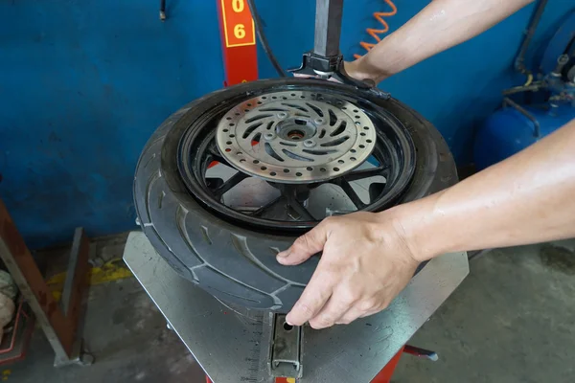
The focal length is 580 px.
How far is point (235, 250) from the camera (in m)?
0.893
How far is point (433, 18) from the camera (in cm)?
129.6
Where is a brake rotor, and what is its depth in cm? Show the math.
Location: (296, 137)
Edge pixels: (216, 137), (375, 137)
Span in the image = 375 - 216 = 159 px
Actual span ≈ 30.6 cm
Depth = focal length · actual span / span in the image = 580 · 30.6 / 159 = 111.6 cm
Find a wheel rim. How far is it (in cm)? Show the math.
Location: (300, 192)
Edge pixels: (181, 173), (413, 164)
Span in the image = √((413 - 181)² + (173 - 164)²) = 232 px
Actual span ≈ 44.9 cm
Depth = focal length · actual span / span in the image = 580 · 44.9 / 232 = 112.2 cm
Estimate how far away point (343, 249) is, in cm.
86.3
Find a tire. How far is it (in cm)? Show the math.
Location: (238, 245)
Edge pixels: (149, 236), (448, 150)
Span in the image = √((448 - 149)² + (236 - 150)²) = 311 px
Actual span ≈ 49.6 cm
Depth = focal length · actual span / span in the image = 580 · 49.6 / 311 = 92.5 cm
